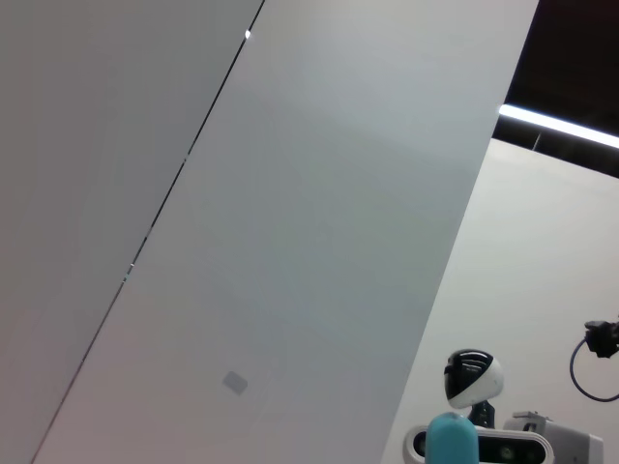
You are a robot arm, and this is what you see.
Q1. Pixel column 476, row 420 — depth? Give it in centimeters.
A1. Roughly 197.1 centimeters from the viewpoint.

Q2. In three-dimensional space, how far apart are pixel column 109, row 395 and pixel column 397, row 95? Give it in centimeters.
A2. Estimated: 58.2 centimeters.

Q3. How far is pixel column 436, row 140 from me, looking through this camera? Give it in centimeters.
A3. It's roughly 85.6 centimeters from the lens.

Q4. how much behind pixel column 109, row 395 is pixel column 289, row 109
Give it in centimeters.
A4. About 11.7 centimeters.

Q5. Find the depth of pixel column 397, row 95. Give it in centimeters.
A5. It's about 88.1 centimeters away.

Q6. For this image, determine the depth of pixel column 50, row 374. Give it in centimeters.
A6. Close to 72.3 centimeters.

